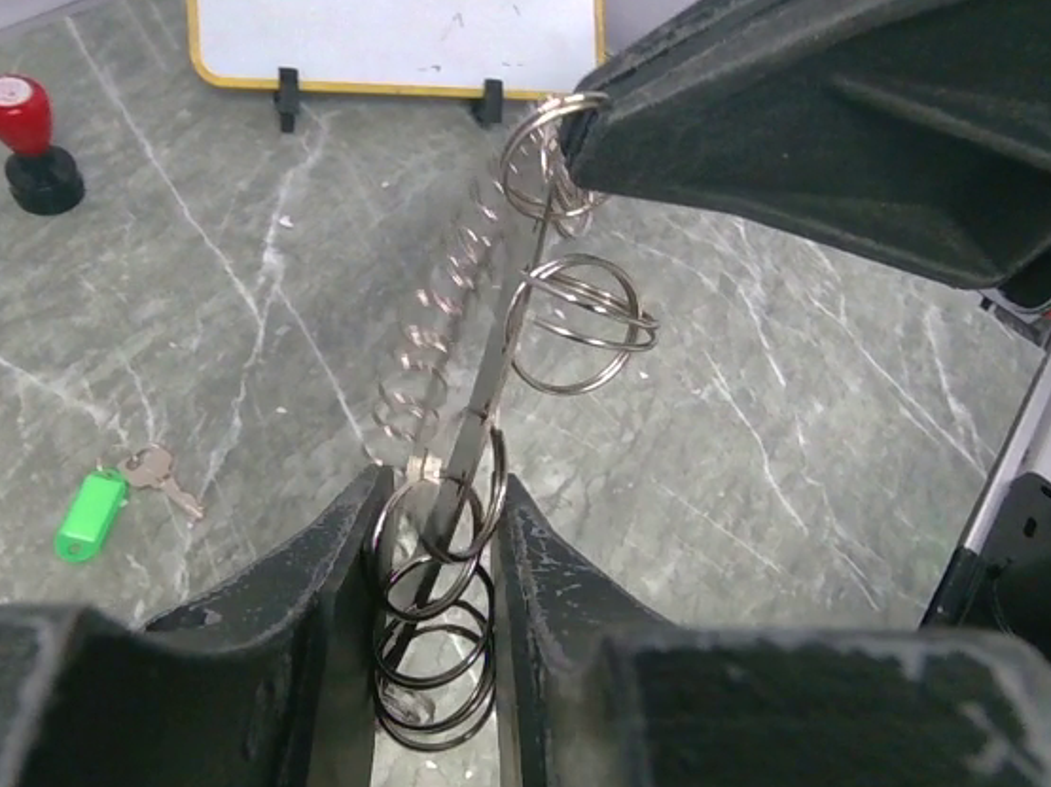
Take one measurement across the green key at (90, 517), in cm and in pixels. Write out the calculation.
Real size ≈ 4.9 cm
Edge pixels: (68, 560), (115, 469)
Size in the image = √((115 − 68)² + (560 − 469)²) = 102 px
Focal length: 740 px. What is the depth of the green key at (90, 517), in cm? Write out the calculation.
Distance = focal length × real size ÷ size in the image = 740 × 4.9 ÷ 102 = 35.5 cm
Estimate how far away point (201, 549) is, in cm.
36.8
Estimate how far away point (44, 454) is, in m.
0.378
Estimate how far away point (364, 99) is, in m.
0.557
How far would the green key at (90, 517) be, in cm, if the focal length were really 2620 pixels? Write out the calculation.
Distance = focal length × real size ÷ size in the image = 2620 × 4.9 ÷ 102 = 125.9 cm
